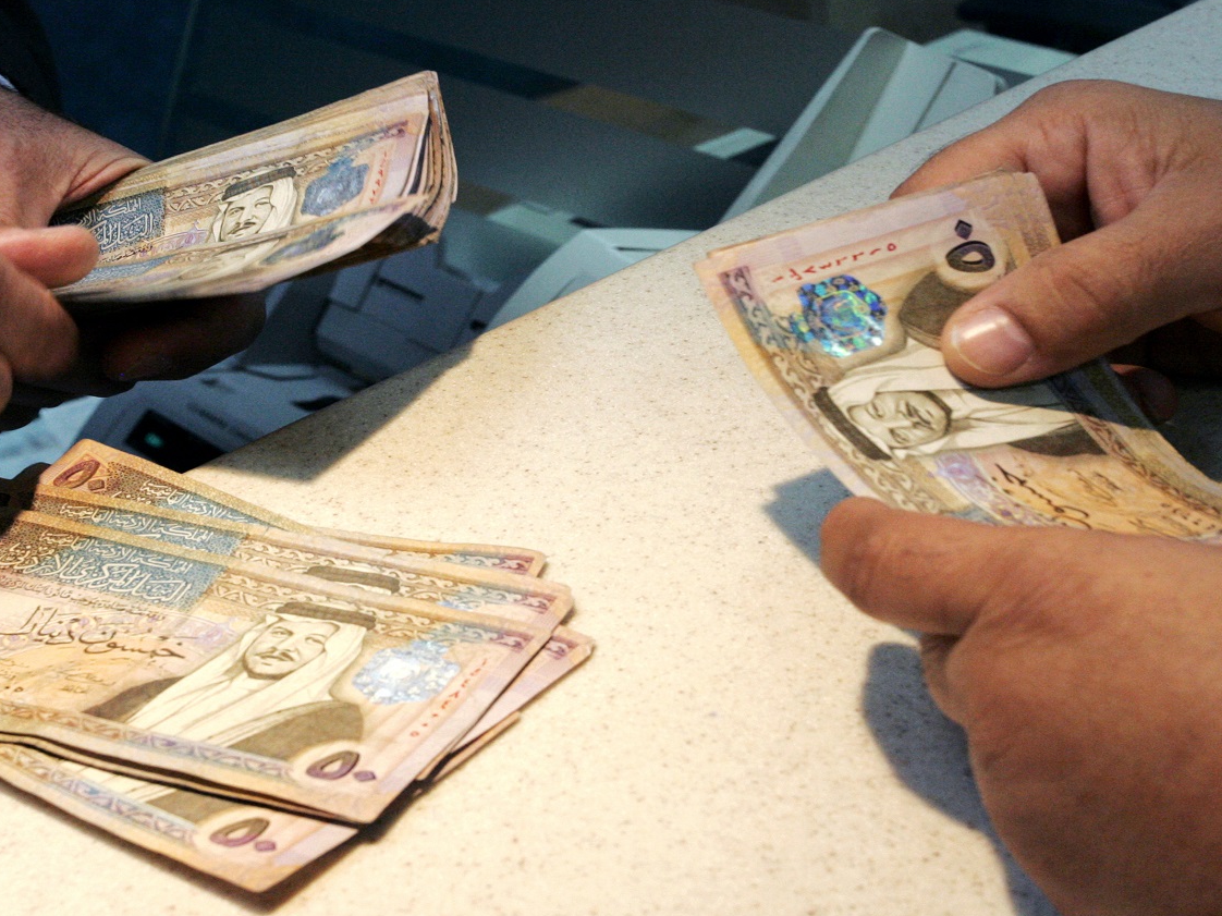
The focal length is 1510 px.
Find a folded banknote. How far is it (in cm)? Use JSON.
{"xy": [273, 199], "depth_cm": 39.3}
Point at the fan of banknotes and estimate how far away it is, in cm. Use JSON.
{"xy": [184, 656], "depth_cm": 29.5}
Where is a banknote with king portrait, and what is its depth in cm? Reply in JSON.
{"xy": [912, 404], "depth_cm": 32.0}
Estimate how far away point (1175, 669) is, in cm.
22.3
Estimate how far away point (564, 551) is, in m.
0.319
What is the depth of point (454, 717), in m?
0.273
